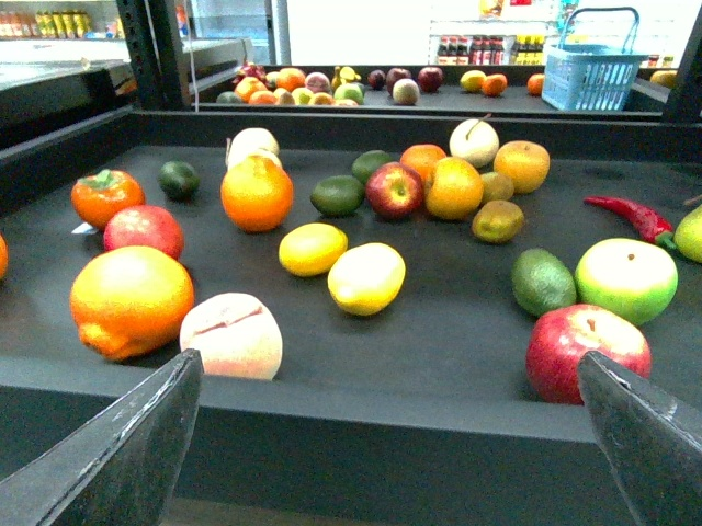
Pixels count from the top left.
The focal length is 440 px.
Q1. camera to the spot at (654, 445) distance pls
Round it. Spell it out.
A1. Three inches.

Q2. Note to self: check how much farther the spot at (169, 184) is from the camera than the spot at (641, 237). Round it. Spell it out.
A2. Four inches.

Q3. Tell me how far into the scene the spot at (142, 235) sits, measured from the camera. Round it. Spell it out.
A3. Eighteen inches.

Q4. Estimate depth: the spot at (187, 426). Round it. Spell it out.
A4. Four inches.

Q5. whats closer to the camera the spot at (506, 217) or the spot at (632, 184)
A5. The spot at (506, 217).

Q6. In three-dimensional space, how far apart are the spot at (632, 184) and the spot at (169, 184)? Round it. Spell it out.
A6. Thirty inches.

